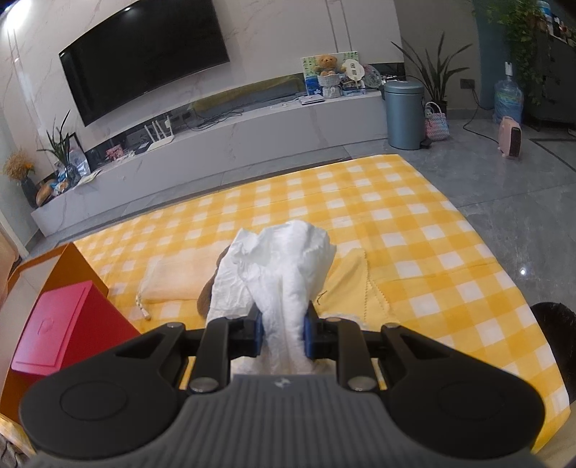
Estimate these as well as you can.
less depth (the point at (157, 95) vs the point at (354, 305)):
the point at (354, 305)
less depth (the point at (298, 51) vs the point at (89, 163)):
the point at (298, 51)
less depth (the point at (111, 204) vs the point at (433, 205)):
the point at (433, 205)
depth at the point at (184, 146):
151 centimetres
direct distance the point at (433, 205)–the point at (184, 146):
153 centimetres
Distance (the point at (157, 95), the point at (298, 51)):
99 centimetres
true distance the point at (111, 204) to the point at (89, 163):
46 centimetres
